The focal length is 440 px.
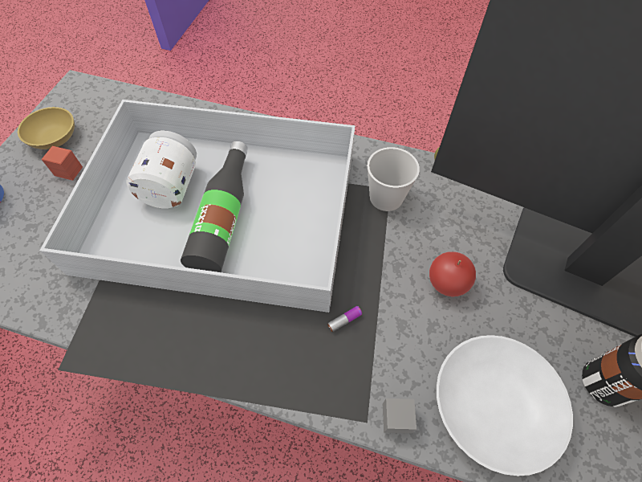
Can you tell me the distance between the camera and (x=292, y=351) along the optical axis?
1.986ft

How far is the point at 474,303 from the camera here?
2.114 ft

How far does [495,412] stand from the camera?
56.3cm

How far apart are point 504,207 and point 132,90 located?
736 millimetres

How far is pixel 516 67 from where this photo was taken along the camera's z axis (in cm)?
48.1

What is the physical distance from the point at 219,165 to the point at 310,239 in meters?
0.223

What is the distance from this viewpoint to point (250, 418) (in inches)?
44.20

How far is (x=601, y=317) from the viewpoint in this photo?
62.4cm

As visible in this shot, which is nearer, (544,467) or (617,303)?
(544,467)

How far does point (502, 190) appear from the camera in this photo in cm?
63.1

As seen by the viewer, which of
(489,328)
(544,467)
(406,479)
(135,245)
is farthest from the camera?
(406,479)

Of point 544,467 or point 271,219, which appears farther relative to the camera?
point 271,219

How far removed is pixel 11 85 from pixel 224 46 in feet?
2.824

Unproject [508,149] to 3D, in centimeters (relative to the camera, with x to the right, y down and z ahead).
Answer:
(24.3, -11.9, 57.0)

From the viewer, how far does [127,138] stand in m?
0.776

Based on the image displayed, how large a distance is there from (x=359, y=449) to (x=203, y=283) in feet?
2.331

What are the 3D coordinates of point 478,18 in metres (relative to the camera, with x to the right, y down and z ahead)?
(0.722, -1.017, 2.011)
